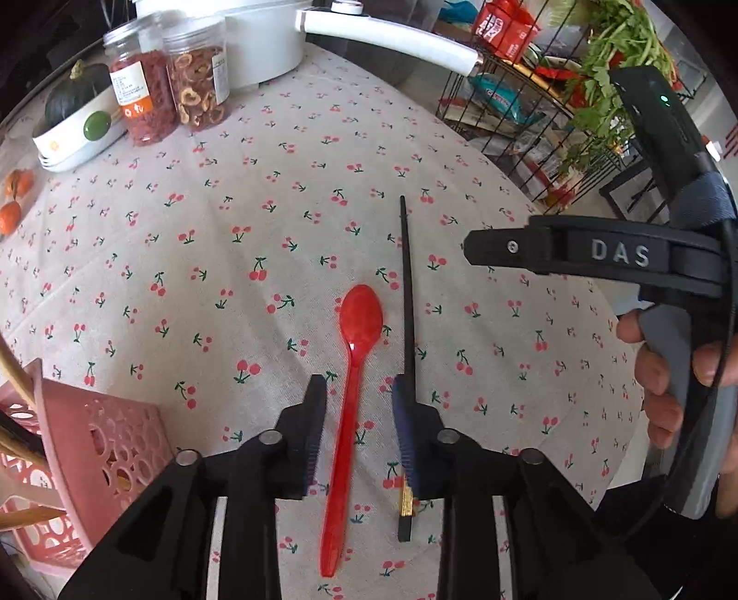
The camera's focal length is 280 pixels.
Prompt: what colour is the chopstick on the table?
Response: The chopstick is mostly black.

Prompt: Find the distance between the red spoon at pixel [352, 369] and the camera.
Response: 16.5cm

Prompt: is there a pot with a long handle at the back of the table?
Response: Yes, there is.

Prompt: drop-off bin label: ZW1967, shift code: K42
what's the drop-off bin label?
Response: ZW1967

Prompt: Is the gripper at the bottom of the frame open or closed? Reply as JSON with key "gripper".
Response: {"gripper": "open"}

